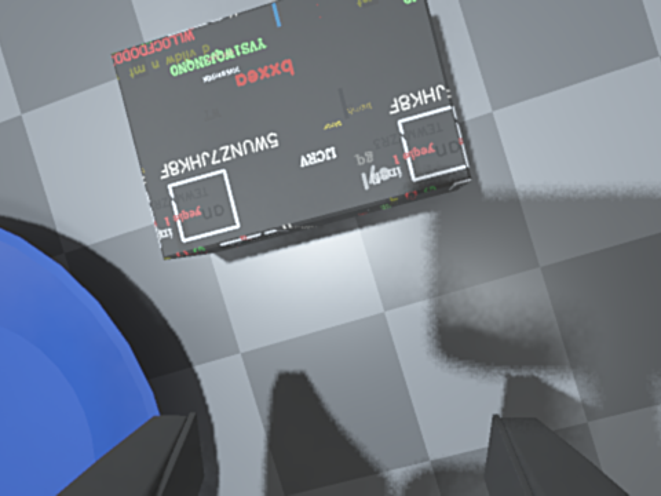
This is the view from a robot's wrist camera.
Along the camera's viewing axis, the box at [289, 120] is 11cm out.
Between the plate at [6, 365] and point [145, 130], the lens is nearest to point [145, 130].
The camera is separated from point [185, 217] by 12cm.
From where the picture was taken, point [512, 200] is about 13cm away.
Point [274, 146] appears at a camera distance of 11cm.
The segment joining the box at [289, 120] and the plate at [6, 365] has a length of 12cm.
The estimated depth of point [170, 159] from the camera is 12cm.
